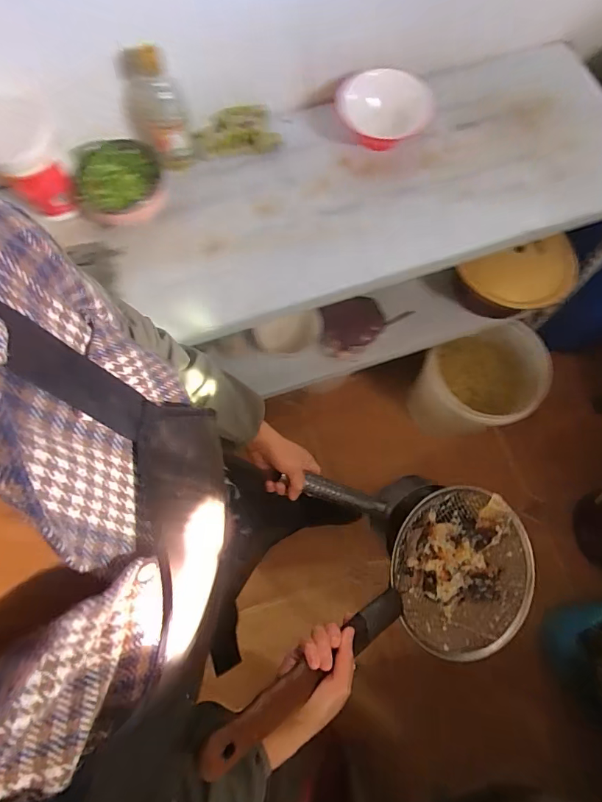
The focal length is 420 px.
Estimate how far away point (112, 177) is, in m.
0.683
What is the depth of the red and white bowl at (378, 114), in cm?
77.9
